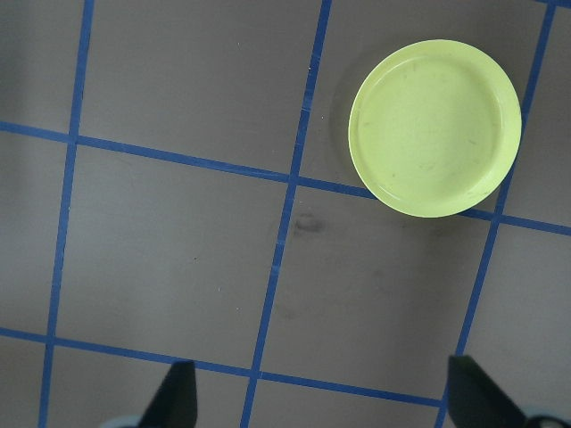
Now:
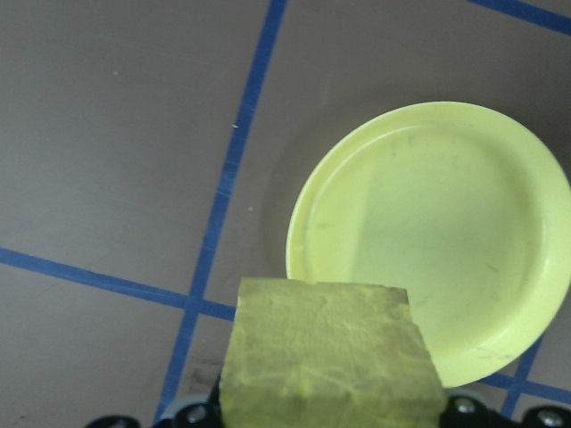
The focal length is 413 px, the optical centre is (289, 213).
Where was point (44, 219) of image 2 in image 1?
[203, 135]
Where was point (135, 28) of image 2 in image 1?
[249, 17]
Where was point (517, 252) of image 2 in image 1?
[486, 130]
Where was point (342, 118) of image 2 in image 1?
[373, 58]
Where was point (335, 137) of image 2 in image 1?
[370, 70]
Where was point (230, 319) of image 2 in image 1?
[316, 187]
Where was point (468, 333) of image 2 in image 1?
[461, 184]
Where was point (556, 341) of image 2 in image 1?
[518, 186]
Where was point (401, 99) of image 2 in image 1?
[407, 43]
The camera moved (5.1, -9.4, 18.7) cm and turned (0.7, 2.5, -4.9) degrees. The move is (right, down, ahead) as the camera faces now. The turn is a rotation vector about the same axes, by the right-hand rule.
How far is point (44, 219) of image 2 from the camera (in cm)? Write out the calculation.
Match in image 1: (203, 135)
Lens distortion: small
With the camera's turn undone = (203, 135) rotated by (-0.7, -2.5, 4.9) degrees = (191, 132)
Shift in x = 191 - 44 = 147 px
Pixels from centre = 191 - 289 = -98 px
Depth = (focal length · move right - pixels from centre · move ahead) / shift = (413 · 5.1 - (-98) · 18.7) / 147 = (2106.3 - (-1832.6)) / 147 = 3938.9 / 147 = 26.8 cm
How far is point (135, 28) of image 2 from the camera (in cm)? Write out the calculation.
Match in image 1: (249, 17)
Lens distortion: small
With the camera's turn undone = (249, 17) rotated by (-0.7, -2.5, 4.9) degrees = (248, 19)
Shift in x = 248 - 135 = 113 px
Pixels from centre = 248 - 289 = -41 px
Depth = (focal length · move right - pixels from centre · move ahead) / shift = (413 · 5.1 - (-41) · 18.7) / 113 = (2106.3 - (-766.7)) / 113 = 2873 / 113 = 25.4 cm
